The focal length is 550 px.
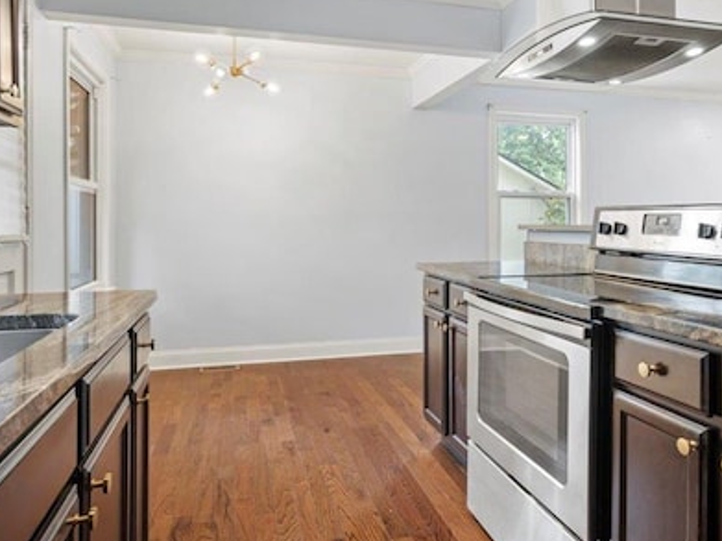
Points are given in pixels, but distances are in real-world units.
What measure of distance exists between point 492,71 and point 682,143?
8.99ft

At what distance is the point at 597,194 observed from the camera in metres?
5.13

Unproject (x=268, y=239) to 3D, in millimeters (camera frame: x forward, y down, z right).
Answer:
(4583, -272, -760)

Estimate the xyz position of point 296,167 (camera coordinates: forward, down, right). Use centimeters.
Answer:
(457, -88, -53)

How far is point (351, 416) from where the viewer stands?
3.35 m

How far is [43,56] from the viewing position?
2901mm

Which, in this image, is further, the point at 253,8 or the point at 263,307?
the point at 263,307

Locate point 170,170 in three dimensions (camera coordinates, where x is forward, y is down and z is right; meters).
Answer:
(4.35, -0.80, -1.49)

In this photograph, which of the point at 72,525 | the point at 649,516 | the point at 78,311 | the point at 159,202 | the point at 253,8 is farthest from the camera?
the point at 159,202

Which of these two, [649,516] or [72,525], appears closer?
[72,525]

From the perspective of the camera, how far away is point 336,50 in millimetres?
4342

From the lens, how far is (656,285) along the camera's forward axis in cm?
180

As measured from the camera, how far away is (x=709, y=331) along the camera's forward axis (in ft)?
3.56

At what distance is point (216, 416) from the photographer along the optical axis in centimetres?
338

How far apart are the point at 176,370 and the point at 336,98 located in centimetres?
256

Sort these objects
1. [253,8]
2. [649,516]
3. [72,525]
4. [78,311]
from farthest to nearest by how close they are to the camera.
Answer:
[253,8] > [78,311] > [649,516] > [72,525]

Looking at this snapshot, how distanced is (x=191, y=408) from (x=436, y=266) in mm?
1845

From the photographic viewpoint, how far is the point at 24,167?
2.65m

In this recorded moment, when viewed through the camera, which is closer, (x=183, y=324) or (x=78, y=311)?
(x=78, y=311)

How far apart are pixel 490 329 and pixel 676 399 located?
839 mm

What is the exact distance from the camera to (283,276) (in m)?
4.63

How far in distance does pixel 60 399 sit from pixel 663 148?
5747mm

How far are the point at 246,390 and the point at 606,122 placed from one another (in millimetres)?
4085
